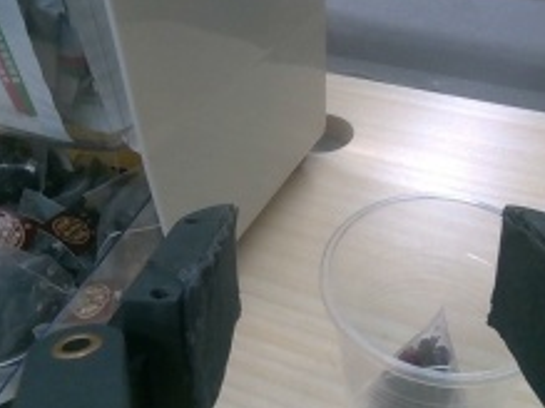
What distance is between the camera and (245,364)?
0.796 ft

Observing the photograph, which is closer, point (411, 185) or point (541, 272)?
point (541, 272)

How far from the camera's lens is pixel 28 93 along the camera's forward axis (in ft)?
0.592

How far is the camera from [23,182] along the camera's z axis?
241mm

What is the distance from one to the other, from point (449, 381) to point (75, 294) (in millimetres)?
141

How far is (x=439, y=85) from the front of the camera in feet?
5.475

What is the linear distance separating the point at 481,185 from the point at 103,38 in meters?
0.240

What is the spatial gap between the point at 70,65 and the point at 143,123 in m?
0.027

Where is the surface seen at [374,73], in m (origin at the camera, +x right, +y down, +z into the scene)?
(0.339, -0.431, 1.764)

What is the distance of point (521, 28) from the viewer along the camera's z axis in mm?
1954

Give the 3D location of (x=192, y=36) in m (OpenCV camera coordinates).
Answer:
(-0.027, -0.059, 0.192)

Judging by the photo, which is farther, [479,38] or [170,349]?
[479,38]

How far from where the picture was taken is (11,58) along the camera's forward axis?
6.78 inches

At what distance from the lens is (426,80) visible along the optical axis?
170.7 centimetres

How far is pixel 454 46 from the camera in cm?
187.3

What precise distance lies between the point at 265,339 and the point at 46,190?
0.118 m

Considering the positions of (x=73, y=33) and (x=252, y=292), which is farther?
(x=252, y=292)
